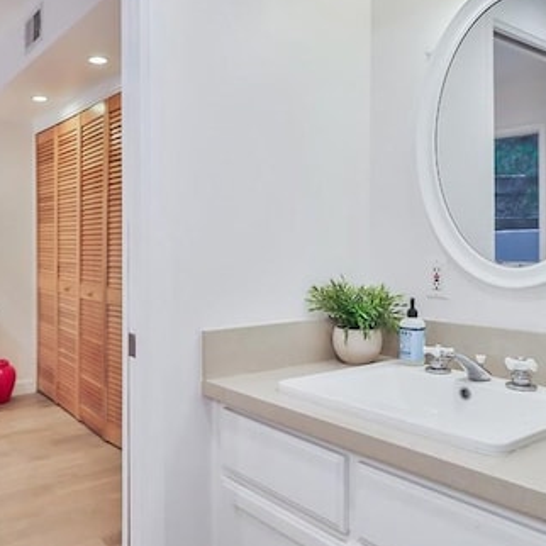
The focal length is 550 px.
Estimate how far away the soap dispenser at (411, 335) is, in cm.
169.4
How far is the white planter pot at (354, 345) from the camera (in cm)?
169.6
